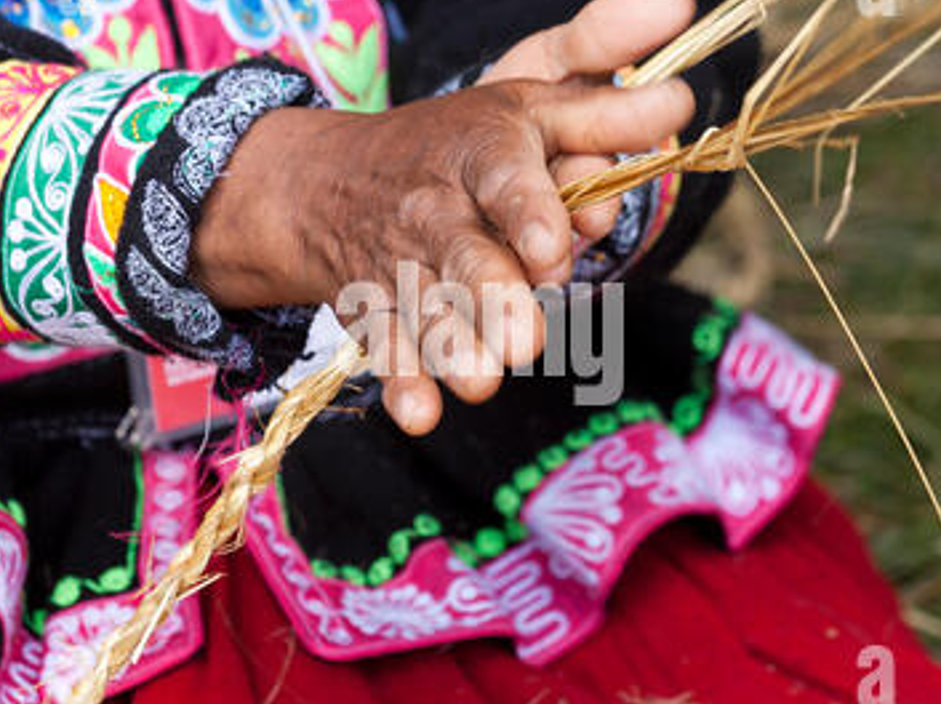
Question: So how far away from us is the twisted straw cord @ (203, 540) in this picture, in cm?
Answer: 75.0 centimetres.

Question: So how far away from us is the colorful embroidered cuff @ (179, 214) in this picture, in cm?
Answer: 75.1 centimetres.

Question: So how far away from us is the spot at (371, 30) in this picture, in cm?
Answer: 100.0 centimetres.

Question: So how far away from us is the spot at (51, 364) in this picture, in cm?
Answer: 94.8 centimetres.

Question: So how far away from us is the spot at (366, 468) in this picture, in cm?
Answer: 96.1 centimetres.

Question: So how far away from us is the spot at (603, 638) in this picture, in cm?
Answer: 97.7 centimetres.

